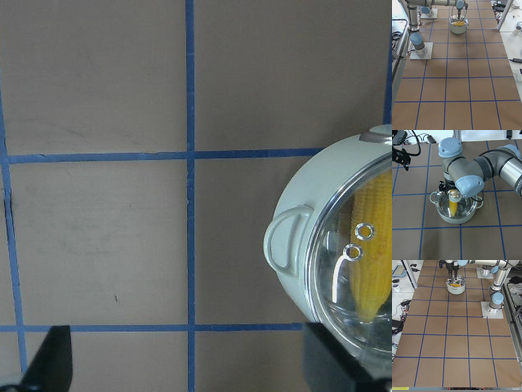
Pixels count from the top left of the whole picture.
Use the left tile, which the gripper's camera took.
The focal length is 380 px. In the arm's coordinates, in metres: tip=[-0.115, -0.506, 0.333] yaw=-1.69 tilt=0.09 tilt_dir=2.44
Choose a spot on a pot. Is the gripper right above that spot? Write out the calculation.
Pot: at (299, 213)
Where the gripper would land: (175, 196)
Gap right in the picture ≈ 0.119 m
Gap up in the picture ≈ 0.003 m
Picture right, in the arm's axes = (cos(yaw), sin(yaw)) = (cos(-1.69), sin(-1.69)) = (-0.119, -0.993)
Picture up, in the arm's axes = (-sin(yaw), cos(yaw)) = (0.993, -0.119)
Move = gap right · picture right + gap up · picture up = 0.119 · (-0.119, -0.993) + 0.003 · (0.993, -0.119) = (-0.011, -0.119) m
New position = tip + move = (-0.115, -0.506) + (-0.011, -0.119) = (-0.126, -0.625) m
Distance to move = √((-0.011)² + (-0.119)²) = 0.120 m
Lined up (within 0.02 m)? 0.120 ≥ 0.02, so no
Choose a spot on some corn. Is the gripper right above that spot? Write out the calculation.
Corn: at (379, 244)
Where the gripper would land: (175, 196)
Gap right in the picture ≈ 0.214 m
Gap up in the picture ≈ -0.037 m
Picture right, in the arm's axes = (cos(yaw), sin(yaw)) = (cos(-1.69), sin(-1.69)) = (-0.119, -0.993)
Picture up, in the arm's axes = (-sin(yaw), cos(yaw)) = (0.993, -0.119)
Move = gap right · picture right + gap up · picture up = 0.214 · (-0.119, -0.993) + (-0.037) · (0.993, -0.119) = (-0.062, -0.208) m
New position = tip + move = (-0.115, -0.506) + (-0.062, -0.208) = (-0.177, -0.714) m
Distance to move = √((-0.062)² + (-0.208)²) = 0.217 m
Lined up (within 0.02 m)? 0.217 ≥ 0.02, so no
